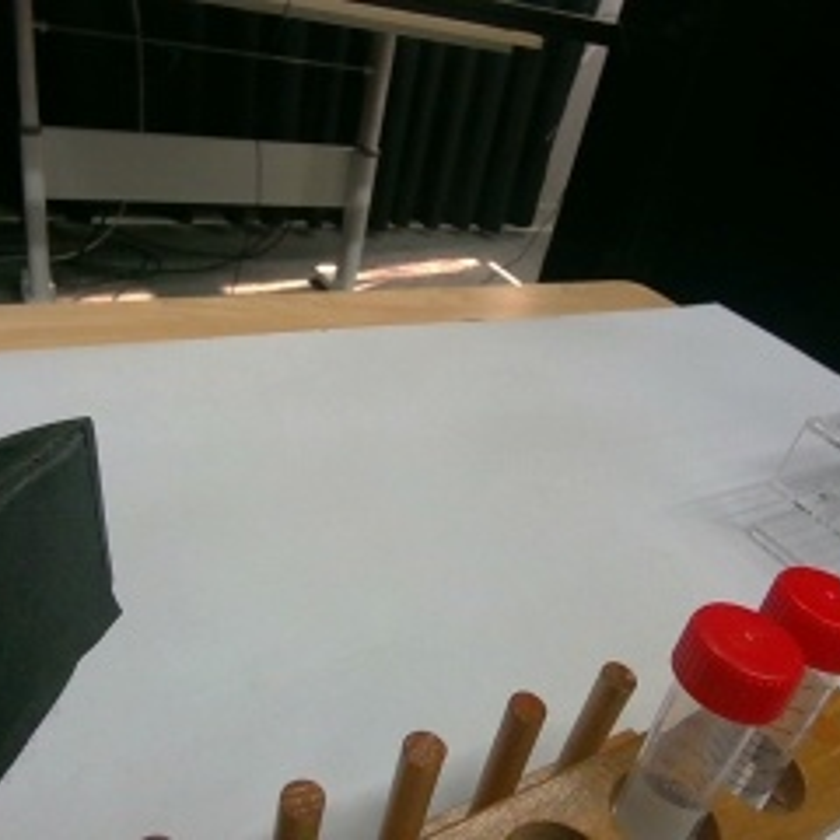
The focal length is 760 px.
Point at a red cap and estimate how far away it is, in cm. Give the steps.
Position in the image: (736, 656)
Endpoints: (714, 711), (761, 617)
Apparent size = sqrt((761 - 714)**2 + (711 - 617)**2) = 105 px
True size ~ 2.0 cm
Distance from the camera = focal length * true size / apparent size = 760 * 2.0 / 105 = 14.5 cm
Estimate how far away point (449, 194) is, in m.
2.591
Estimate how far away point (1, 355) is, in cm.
40.0
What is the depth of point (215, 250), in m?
2.132
